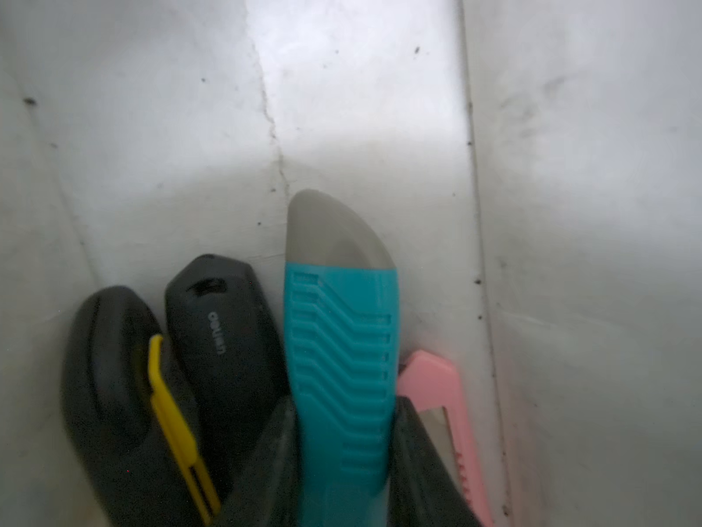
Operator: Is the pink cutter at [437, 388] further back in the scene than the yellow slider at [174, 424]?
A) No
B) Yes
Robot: B) Yes
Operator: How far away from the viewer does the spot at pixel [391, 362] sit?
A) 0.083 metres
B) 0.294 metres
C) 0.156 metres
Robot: A) 0.083 metres
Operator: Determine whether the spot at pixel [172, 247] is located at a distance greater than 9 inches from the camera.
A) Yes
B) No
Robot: B) No
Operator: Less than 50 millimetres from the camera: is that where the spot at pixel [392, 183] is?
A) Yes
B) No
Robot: B) No
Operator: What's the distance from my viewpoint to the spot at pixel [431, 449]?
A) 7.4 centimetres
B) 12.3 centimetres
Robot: A) 7.4 centimetres
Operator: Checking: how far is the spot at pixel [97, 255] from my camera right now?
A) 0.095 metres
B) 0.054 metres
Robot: A) 0.095 metres
